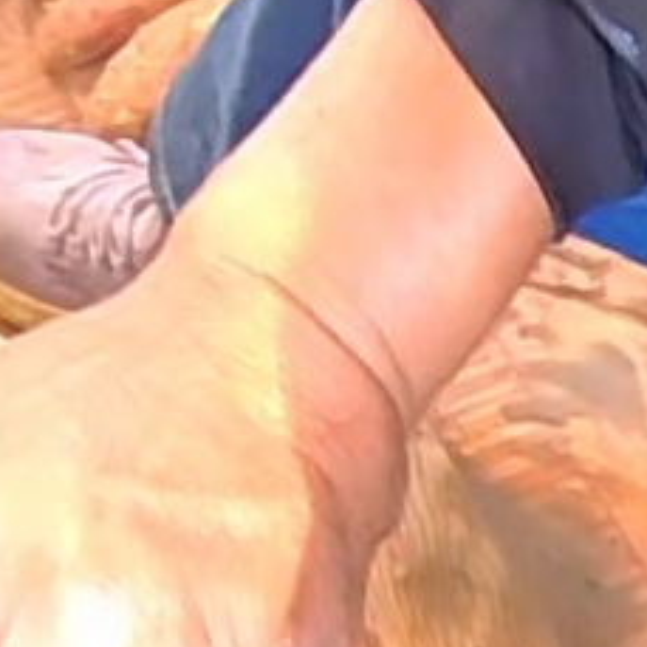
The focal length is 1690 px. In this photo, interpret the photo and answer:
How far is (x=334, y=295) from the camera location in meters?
0.297

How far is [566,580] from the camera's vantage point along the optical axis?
0.756 m

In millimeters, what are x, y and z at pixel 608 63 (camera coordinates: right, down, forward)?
(48, -45, 294)

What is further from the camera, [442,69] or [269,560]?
[442,69]

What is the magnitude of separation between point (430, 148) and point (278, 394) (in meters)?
0.052

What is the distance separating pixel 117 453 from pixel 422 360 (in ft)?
0.203

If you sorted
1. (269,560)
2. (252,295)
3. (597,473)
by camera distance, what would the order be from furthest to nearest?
(597,473) > (252,295) > (269,560)

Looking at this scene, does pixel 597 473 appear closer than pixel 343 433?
No

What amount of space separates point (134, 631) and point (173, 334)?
0.206ft

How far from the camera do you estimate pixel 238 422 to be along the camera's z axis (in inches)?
10.88

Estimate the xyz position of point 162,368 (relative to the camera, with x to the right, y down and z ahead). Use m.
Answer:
(-0.027, 0.008, 0.286)

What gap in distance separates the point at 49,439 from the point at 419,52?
94 millimetres

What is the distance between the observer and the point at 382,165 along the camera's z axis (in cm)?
30.0

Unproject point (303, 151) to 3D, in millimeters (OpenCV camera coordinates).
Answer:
(-4, -31, 304)

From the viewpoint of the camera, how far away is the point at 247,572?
10.35 inches

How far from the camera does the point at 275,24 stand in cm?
52.5

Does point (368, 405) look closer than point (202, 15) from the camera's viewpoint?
Yes

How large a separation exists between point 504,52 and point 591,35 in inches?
0.58

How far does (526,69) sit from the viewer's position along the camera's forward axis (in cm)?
29.3

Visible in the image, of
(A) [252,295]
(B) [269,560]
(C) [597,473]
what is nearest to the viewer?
(B) [269,560]

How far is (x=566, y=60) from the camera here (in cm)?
29.3

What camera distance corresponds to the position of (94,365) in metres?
0.287
